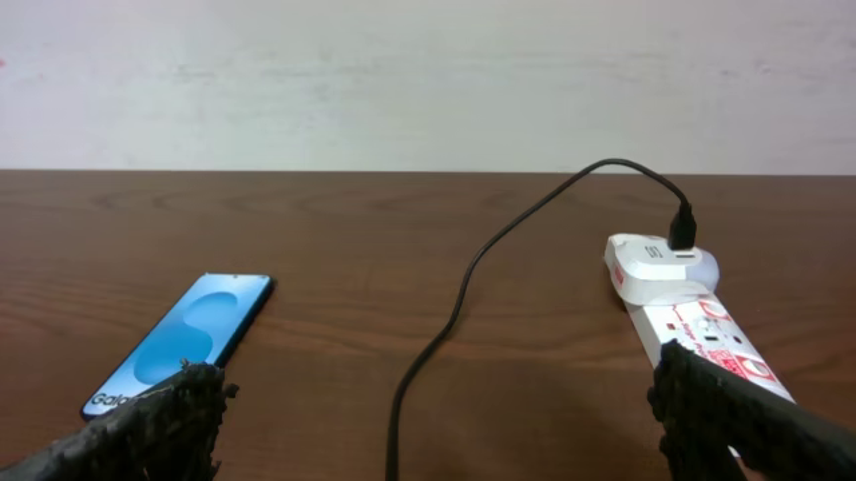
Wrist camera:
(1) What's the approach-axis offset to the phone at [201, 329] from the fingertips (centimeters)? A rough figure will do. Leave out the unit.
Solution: 21
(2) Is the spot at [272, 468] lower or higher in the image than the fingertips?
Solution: lower
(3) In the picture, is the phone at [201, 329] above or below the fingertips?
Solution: above
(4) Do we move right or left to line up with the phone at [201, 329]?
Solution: left
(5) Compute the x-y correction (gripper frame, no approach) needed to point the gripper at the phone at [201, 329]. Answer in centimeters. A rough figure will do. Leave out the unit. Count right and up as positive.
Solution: (-18, -14)
